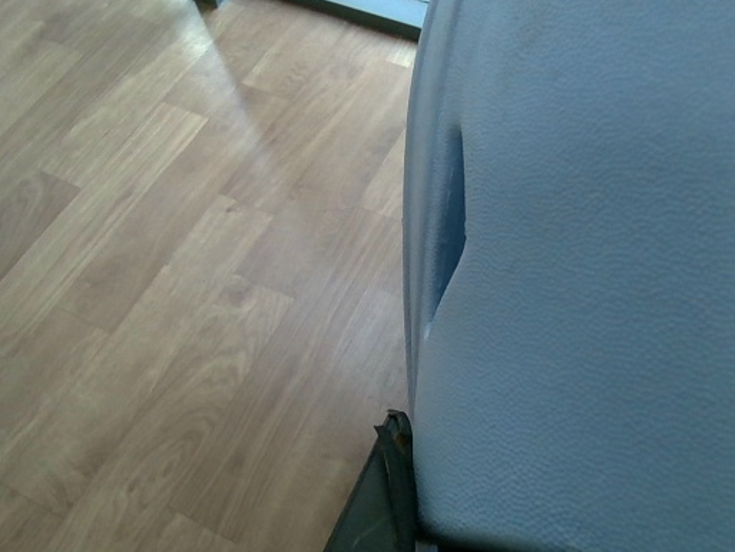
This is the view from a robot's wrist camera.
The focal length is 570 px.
Need depth of the spot at pixel (12, 324) from the camera.
80.6 cm
Guess how far the spot at pixel (10, 136) is from the lens.
97.2 cm
The spot at pixel (629, 314) is how far from the camera?
6.1 cm
